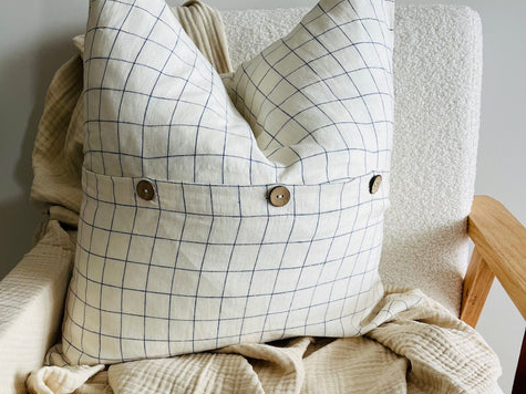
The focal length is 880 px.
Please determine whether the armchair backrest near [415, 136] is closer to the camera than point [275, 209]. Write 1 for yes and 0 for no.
0
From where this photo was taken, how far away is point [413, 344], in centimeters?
Roughly 112.9 centimetres.
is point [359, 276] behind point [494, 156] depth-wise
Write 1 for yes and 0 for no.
0
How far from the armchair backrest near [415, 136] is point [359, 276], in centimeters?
Roughly 28.1 centimetres.
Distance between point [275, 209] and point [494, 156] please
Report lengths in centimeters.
Roughly 58.6 centimetres.
